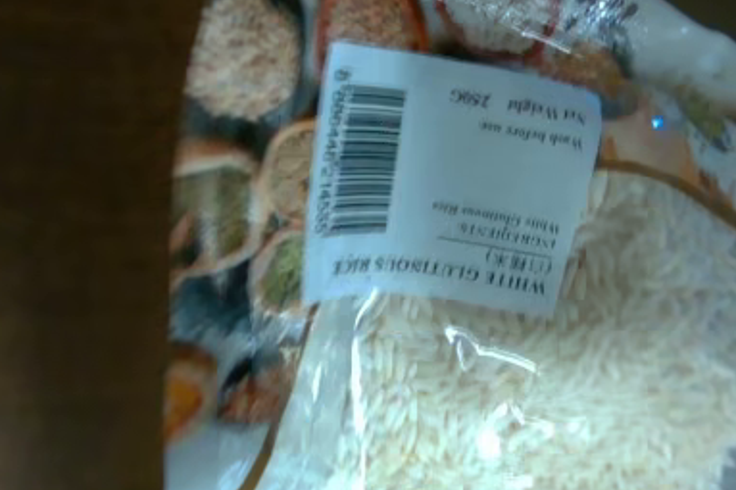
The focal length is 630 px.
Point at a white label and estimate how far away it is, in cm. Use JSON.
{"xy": [454, 154], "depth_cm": 9.9}
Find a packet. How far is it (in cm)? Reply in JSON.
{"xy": [579, 421], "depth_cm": 12.2}
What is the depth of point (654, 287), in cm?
11.3
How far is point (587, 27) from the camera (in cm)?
10.1
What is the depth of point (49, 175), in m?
0.10
